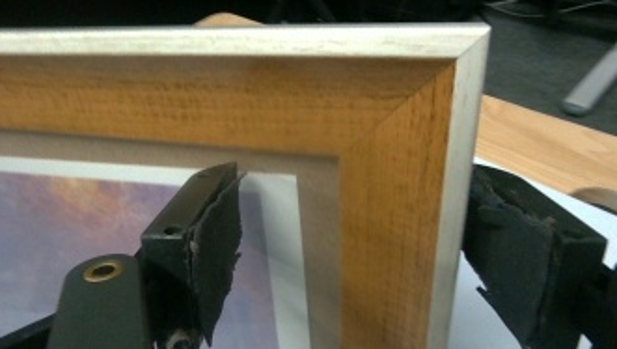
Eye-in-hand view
Prompt: Find the depth of the spot at pixel (38, 185).
Options: 64 millimetres | 131 millimetres
Response: 131 millimetres

Prompt: For my depth test, please say which of the spot at pixel (517, 116) and the spot at pixel (569, 6) is the farther object.
Options: the spot at pixel (569, 6) | the spot at pixel (517, 116)
Response: the spot at pixel (569, 6)

Prompt: Estimate the distance between the camera and the spot at pixel (532, 133).
Options: 163 millimetres | 714 millimetres | 341 millimetres
Response: 341 millimetres

Prompt: How much more distant from the viewpoint is the spot at pixel (153, 193) than the spot at pixel (189, 209)?
Options: 42 millimetres | 20 millimetres | 14 millimetres | 29 millimetres
Response: 42 millimetres

Prompt: What's the straight distance from the spot at pixel (532, 133) over to the spot at pixel (38, 185)?
Options: 350 millimetres | 557 millimetres
Response: 350 millimetres

Prompt: depth of the spot at pixel (178, 34)
Options: 85 millimetres | 43 millimetres | 170 millimetres | 340 millimetres
Response: 85 millimetres

